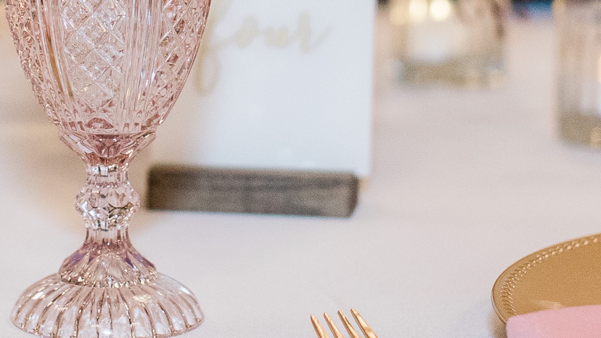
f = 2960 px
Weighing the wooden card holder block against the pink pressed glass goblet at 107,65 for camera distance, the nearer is the pink pressed glass goblet.
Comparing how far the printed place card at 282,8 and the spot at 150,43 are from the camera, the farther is the printed place card at 282,8.
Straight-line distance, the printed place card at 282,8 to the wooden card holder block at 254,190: 8 cm.
